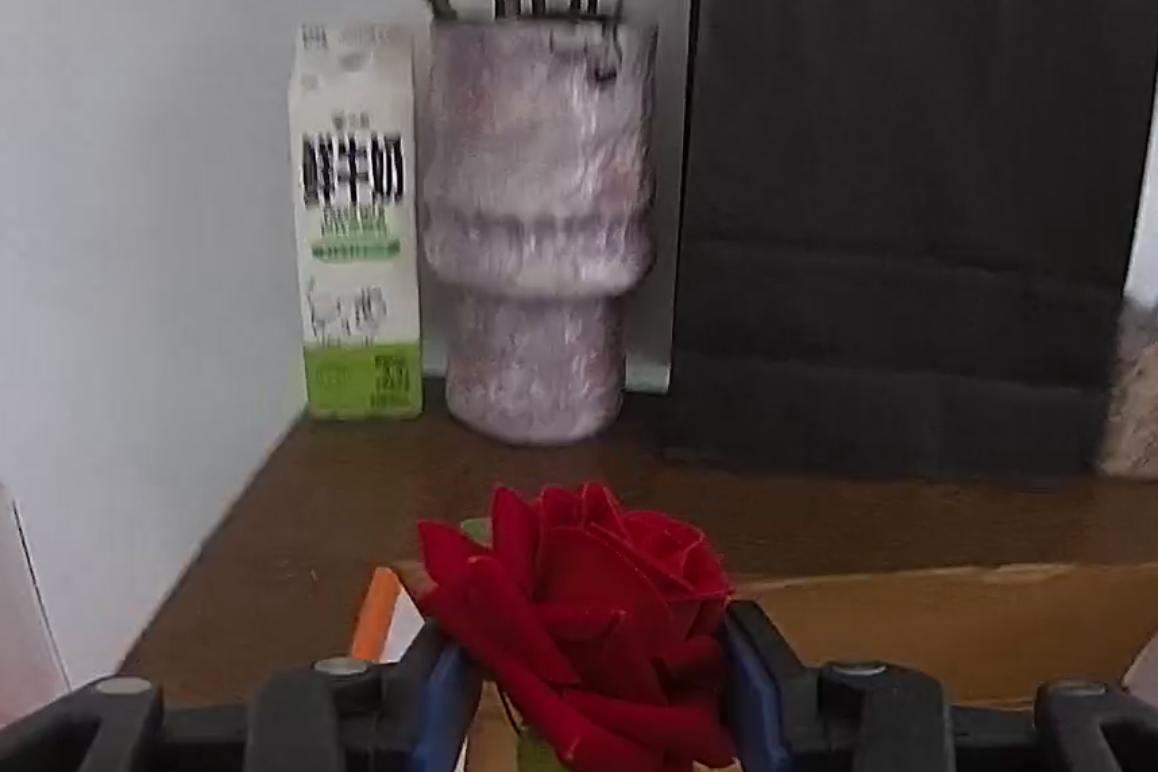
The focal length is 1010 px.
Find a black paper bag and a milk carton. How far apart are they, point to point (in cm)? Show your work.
Black paper bag: at (922, 91), depth ≈ 49.8 cm
Milk carton: at (352, 91), depth ≈ 53.9 cm
Gap in the image plane ≈ 30.9 cm
Depth gap = 53.9 - 49.8 = 4.1 cm
Total distance = √(gap in the image plane² + depth gap²) = √(30.9² + 4.1²) = 31.2 cm
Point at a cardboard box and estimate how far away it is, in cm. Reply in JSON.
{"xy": [989, 632], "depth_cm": 37.2}
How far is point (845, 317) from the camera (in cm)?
54.4
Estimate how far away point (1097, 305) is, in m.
0.517
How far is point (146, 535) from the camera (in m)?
0.804
